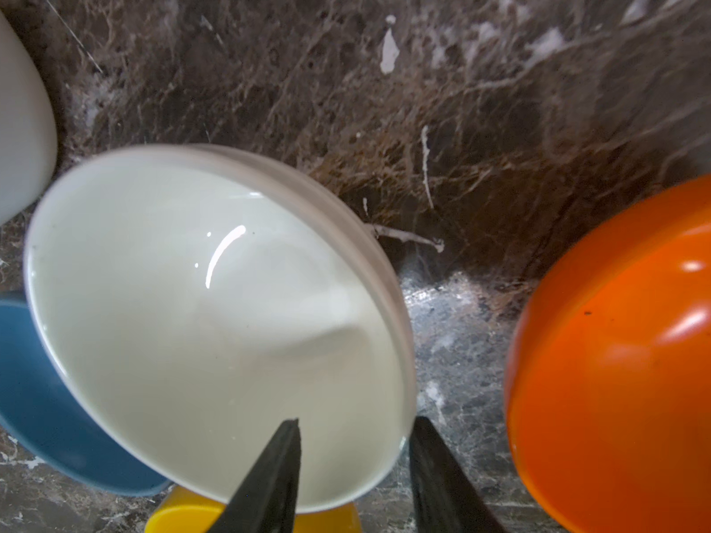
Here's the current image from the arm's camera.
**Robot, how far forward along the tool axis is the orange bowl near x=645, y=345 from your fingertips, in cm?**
2.2 centimeters

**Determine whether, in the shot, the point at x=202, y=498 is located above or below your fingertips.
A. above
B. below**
B

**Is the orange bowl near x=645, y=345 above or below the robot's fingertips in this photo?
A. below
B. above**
B

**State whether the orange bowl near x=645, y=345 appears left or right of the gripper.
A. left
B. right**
B

